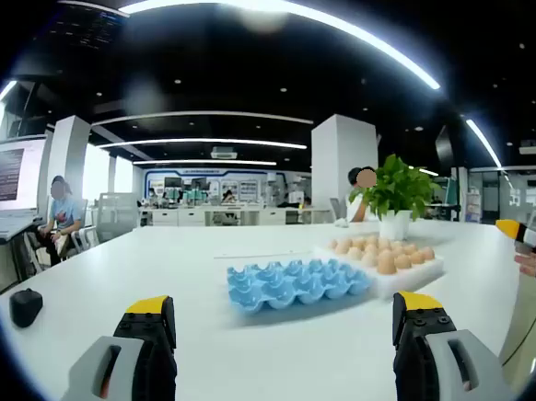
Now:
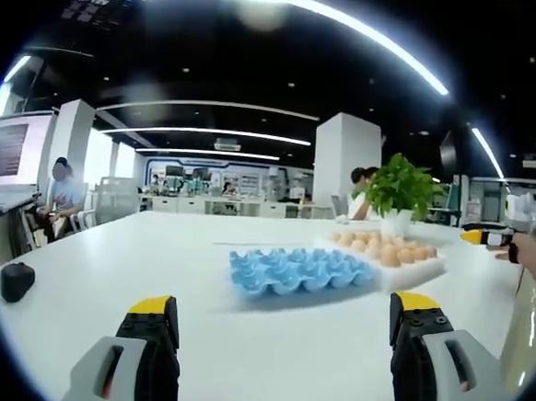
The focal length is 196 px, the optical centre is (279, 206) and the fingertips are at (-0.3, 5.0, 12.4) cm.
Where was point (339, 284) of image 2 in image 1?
[334, 296]
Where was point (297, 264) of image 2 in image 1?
[292, 278]
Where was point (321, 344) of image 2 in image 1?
[316, 356]
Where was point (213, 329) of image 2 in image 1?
[213, 345]
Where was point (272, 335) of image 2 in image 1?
[269, 349]
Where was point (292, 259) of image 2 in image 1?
[288, 272]
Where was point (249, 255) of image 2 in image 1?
[246, 270]
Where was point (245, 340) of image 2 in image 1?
[243, 355]
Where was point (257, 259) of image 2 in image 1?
[254, 275]
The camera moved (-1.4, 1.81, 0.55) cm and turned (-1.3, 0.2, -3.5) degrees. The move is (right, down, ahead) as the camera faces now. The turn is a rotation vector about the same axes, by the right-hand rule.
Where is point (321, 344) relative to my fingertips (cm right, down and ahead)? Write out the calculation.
Same point in image 1: (316, 356)
Lens distortion: too large to triangulate
Estimated depth ≈ 16.1 cm
Right of the camera ≈ 4.3 cm
Down from the camera ≈ 14.2 cm
From the fingertips = (right, down, depth) - fingertips = (4.3, 14.2, 16.1) - (-0.3, 5.0, 12.4) = (4.6, 9.2, 3.7) cm
Is that point where the fingertips would close? no
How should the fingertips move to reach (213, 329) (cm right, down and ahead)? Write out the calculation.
Same point in image 1: (213, 345)
Lens distortion: too large to triangulate
Estimated depth ≈ 17.0 cm
Right of the camera ≈ -7.1 cm
Down from the camera ≈ 13.2 cm
From the fingertips = (right, down, depth) - fingertips = (-7.1, 13.2, 17.0) - (-0.3, 5.0, 12.4) = (-6.8, 8.2, 4.6) cm
Is that point where the fingertips would close? no
